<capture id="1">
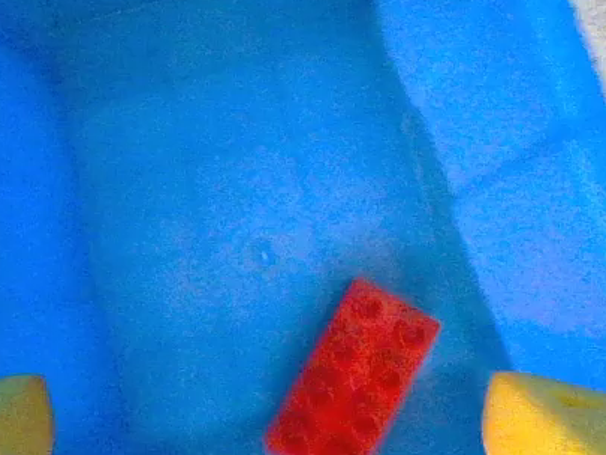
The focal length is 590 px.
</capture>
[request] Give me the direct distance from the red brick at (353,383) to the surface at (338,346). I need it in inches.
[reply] Approx. 0.5 in.
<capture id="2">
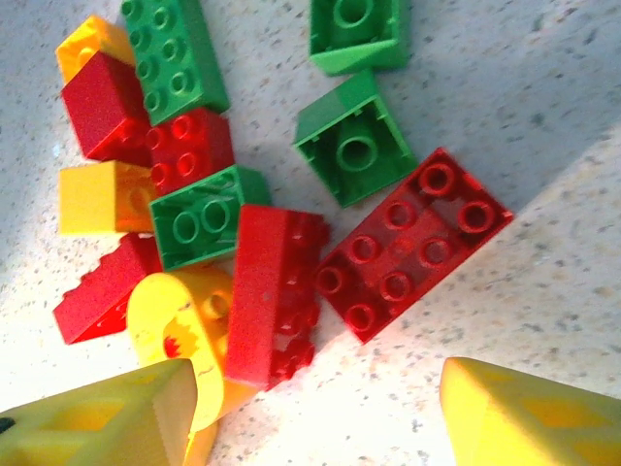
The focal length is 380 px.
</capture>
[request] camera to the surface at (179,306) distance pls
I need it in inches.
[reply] Approx. 5.8 in.
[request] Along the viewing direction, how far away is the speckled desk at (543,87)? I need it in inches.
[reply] Approx. 4.9 in.
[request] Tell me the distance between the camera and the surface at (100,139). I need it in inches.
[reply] Approx. 6.5 in.
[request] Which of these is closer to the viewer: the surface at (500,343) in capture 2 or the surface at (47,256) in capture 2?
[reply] The surface at (500,343) in capture 2.
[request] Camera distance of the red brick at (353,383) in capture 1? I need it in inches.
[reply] Approx. 7.6 in.
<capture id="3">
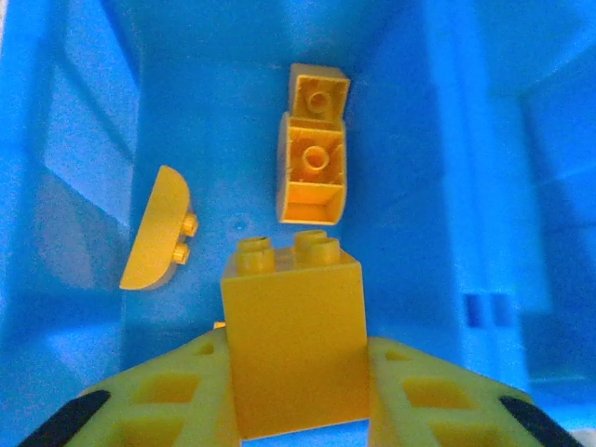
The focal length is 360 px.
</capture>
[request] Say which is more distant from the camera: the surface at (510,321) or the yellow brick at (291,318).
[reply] The surface at (510,321).
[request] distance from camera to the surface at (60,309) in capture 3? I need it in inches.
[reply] Approx. 5.1 in.
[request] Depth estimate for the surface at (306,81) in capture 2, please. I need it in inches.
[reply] Approx. 6.3 in.
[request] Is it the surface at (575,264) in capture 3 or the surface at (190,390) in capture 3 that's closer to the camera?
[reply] The surface at (190,390) in capture 3.
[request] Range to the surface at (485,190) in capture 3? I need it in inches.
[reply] Approx. 5.0 in.
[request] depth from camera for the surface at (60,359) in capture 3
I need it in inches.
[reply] Approx. 5.1 in.
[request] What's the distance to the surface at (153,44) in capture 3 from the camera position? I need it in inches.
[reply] Approx. 8.4 in.
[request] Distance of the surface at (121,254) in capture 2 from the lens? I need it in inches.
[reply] Approx. 6.4 in.
